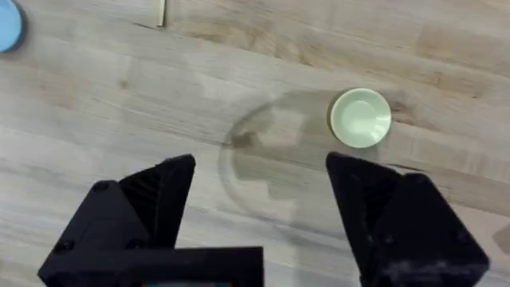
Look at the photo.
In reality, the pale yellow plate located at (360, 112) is 8.2 centimetres wide.
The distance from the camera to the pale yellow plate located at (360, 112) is 39.0 centimetres.
